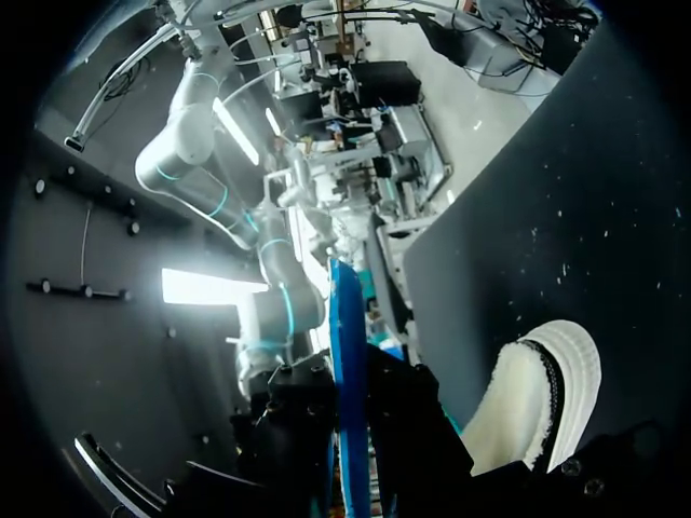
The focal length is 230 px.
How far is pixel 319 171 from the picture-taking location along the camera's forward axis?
1.999 meters

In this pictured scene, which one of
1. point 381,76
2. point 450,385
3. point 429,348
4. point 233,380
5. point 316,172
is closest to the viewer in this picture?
point 450,385

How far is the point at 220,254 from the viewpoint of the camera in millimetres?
3238

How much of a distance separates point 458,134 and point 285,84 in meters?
4.484

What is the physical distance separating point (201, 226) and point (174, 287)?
156.1 centimetres

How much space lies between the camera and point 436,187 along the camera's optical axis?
1757mm

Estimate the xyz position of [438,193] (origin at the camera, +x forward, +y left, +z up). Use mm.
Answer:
(1883, -777, 646)

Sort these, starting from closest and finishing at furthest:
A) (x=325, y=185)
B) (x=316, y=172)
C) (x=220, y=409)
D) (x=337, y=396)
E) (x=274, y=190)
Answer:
(x=337, y=396), (x=316, y=172), (x=220, y=409), (x=325, y=185), (x=274, y=190)

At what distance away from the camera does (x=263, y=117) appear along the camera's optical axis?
466.2 centimetres

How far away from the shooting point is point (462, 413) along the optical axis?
1.014ft

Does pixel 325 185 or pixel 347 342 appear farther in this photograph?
pixel 325 185

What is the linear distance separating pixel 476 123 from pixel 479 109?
102mm

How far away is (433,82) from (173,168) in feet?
5.903

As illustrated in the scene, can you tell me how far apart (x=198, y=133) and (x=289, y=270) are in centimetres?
36.9

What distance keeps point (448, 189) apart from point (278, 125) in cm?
518.0

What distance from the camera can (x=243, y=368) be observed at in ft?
1.077

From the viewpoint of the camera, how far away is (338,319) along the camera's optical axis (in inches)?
3.46

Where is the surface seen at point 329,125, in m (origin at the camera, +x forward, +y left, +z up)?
(1.991, 0.228, 1.412)

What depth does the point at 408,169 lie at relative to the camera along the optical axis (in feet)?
6.623

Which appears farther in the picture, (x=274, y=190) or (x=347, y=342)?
(x=274, y=190)

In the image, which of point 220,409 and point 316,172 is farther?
point 220,409

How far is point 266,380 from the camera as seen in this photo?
300mm

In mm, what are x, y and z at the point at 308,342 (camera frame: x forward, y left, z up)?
(5391, 1096, -1914)
